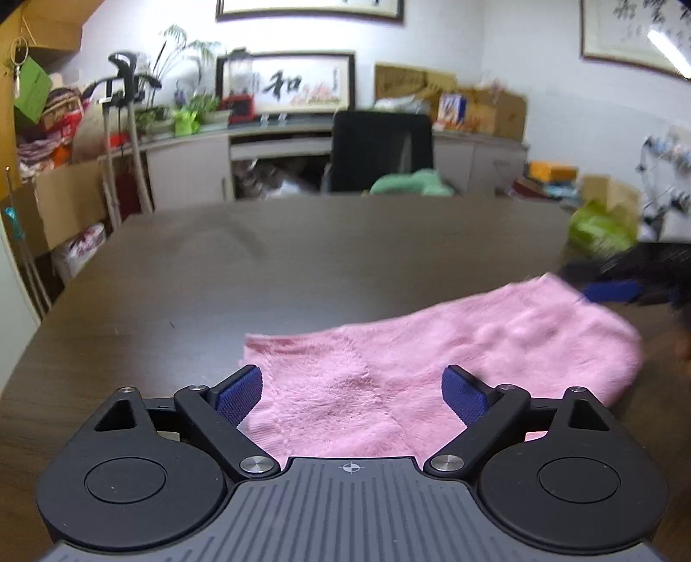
Q: distance between the spot at 300,24 and the spot at 386,64 in metres? A rough figure will do. Reply in plain English.
About 0.6 m, straight-line.
If I drew a straight line from the spot at 148,189 to the spot at 187,172, how long would it be in metres? A rough figure will do. Reply in plain English.
The distance is about 0.2 m.
How far does the camera sit from the spot at 187,172 in metres? A rough figure will do. Reply in plain English.
Around 1.3 m.
